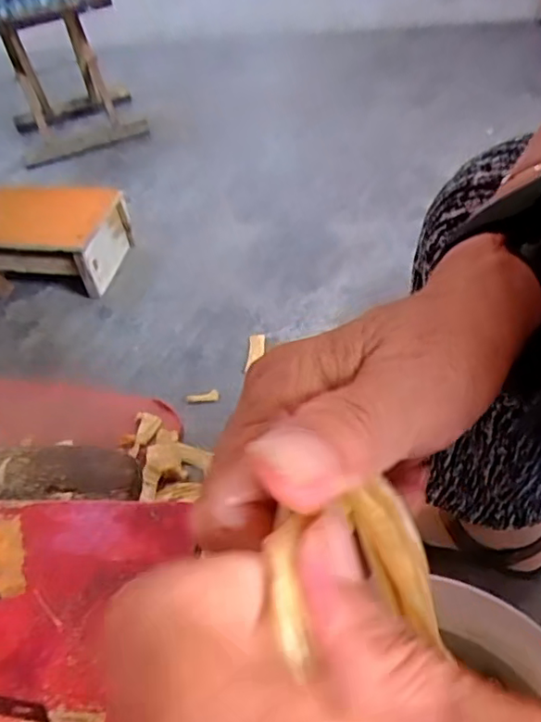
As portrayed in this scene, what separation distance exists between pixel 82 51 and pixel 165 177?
0.327 meters

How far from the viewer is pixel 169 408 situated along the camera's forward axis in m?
0.881

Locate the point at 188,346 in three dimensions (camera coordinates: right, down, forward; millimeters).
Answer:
(-131, -23, 969)

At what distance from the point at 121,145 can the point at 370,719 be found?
1.517m

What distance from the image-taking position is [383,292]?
1071 mm

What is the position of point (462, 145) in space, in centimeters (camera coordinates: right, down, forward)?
(48.0, -53.4, 147.7)

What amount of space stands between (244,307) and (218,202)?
0.374 m

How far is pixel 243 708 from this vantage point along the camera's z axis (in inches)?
2.83

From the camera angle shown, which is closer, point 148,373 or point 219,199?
point 148,373

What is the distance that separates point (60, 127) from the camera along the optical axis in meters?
1.556

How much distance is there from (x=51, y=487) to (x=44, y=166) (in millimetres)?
1361

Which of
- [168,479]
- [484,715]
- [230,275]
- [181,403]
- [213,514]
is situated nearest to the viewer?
[484,715]

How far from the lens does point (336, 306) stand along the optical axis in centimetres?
100.7

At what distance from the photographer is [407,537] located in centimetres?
13.8

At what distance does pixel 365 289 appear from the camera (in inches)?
41.20

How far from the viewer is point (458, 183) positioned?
1.134ft

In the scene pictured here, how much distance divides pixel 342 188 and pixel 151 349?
1.879 feet

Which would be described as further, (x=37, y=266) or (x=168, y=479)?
(x=37, y=266)

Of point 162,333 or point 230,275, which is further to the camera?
point 230,275

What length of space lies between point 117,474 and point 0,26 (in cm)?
127.0

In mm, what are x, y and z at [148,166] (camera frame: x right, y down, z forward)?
(-270, -433, 1372)

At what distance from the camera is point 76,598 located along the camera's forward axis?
0.215m

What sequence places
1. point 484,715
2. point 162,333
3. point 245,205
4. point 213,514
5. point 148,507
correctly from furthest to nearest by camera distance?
1. point 245,205
2. point 162,333
3. point 148,507
4. point 213,514
5. point 484,715
